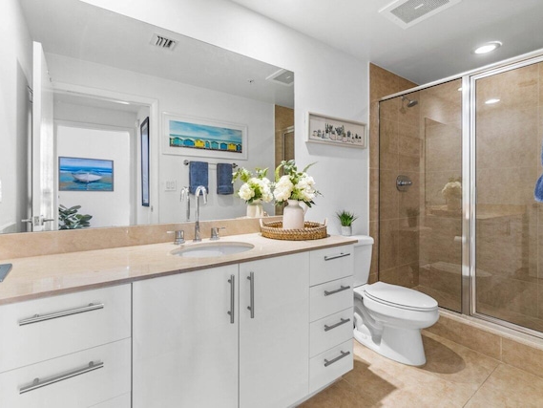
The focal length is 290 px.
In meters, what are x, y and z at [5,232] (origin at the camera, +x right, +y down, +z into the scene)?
(-1.11, 0.12, 1.19)

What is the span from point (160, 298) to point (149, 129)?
3.15 feet

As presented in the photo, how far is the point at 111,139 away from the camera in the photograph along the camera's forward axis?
4.77ft

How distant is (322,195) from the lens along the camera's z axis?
2.31m

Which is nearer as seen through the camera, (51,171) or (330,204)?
(51,171)

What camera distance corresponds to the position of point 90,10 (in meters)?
1.40

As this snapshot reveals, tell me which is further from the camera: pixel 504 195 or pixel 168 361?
pixel 504 195

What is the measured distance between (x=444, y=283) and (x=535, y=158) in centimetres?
118

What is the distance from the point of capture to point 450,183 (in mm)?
2404

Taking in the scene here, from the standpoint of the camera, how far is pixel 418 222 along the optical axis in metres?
2.66

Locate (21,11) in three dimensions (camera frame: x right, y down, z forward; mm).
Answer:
(-1096, -841, 1255)

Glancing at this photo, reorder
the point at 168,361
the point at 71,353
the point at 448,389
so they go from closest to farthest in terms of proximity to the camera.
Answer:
the point at 71,353, the point at 168,361, the point at 448,389

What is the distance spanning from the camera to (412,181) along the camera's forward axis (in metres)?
2.67

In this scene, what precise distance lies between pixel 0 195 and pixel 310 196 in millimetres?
1464

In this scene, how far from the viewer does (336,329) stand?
5.25ft

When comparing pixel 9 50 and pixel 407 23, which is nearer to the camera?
pixel 9 50

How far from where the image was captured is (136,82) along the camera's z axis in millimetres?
1526

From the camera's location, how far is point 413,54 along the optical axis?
2554 mm

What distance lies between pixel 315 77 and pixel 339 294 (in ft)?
5.41

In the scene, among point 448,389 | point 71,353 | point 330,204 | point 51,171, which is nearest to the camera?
point 71,353

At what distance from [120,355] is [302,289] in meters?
0.82

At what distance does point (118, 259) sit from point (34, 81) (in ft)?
2.80

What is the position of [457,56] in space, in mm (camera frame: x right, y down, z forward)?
(1688, -1332, 2589)
